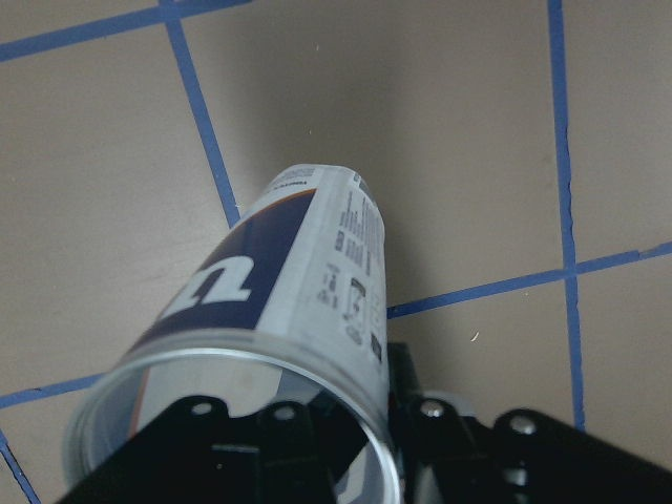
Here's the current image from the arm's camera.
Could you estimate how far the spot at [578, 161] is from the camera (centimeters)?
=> around 35 centimeters
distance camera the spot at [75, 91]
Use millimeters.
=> around 316 millimeters
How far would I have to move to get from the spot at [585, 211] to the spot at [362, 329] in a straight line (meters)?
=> around 0.29 meters
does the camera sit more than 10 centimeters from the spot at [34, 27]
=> yes
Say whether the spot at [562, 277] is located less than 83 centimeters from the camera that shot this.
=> yes
